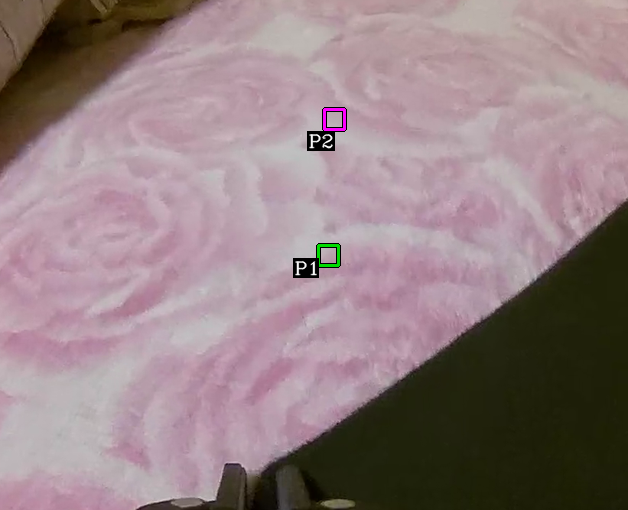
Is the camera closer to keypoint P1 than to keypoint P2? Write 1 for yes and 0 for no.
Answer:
1
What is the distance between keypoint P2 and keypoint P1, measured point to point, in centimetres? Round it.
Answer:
Between keypoint P2 and keypoint P1, the distance is 8 cm.
